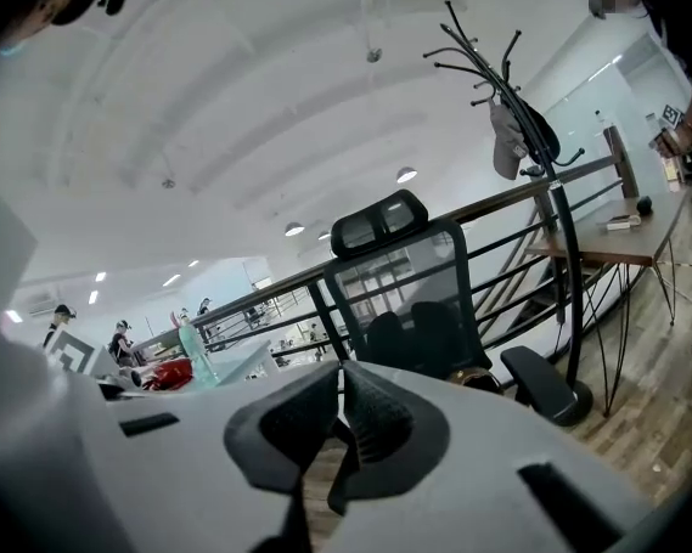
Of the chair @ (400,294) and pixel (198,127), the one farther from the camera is pixel (198,127).
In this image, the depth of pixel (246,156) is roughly 9.1 feet.
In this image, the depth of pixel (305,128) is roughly 9.0 feet.
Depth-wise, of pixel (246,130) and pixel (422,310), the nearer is pixel (422,310).
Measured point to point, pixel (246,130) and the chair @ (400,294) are 11.3 feet apart.
